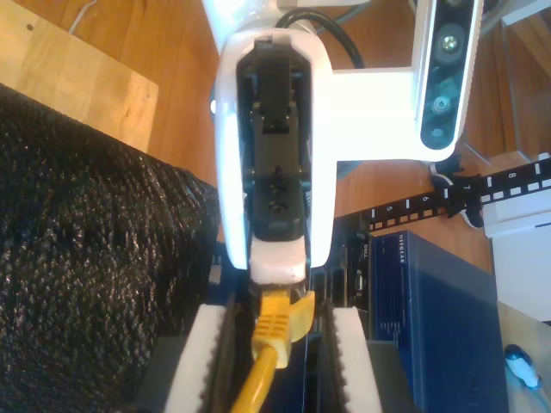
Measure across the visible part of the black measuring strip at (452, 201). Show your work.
Real span ~ 2.6 cm
Edge pixels: (448, 188), (455, 212)
Apparent span = sqrt((455 - 448)**2 + (212 - 188)**2) = 25 px
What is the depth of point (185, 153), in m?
1.82
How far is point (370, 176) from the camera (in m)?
2.48
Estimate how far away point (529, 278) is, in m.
2.89
